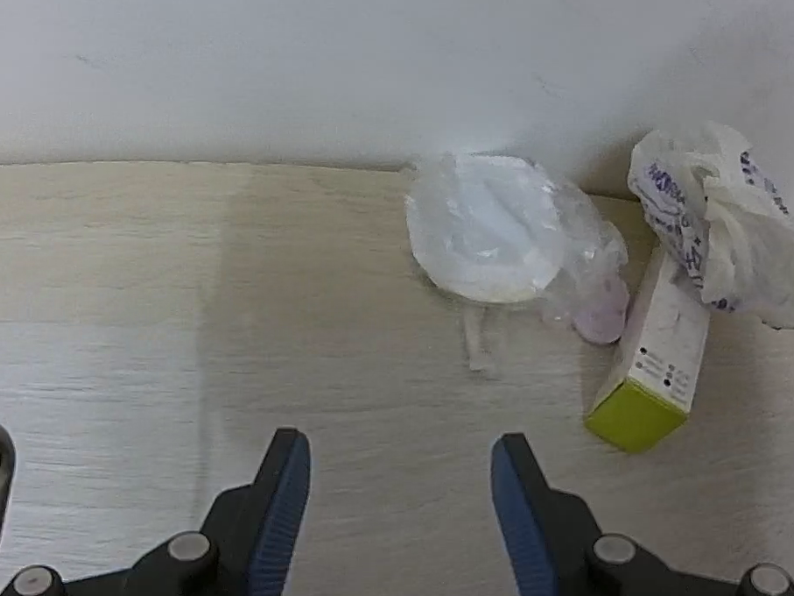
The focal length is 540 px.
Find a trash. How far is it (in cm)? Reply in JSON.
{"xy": [498, 233], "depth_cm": 29.9}
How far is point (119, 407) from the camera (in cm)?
21.6
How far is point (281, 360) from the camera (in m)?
0.250
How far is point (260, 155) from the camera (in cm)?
29.6
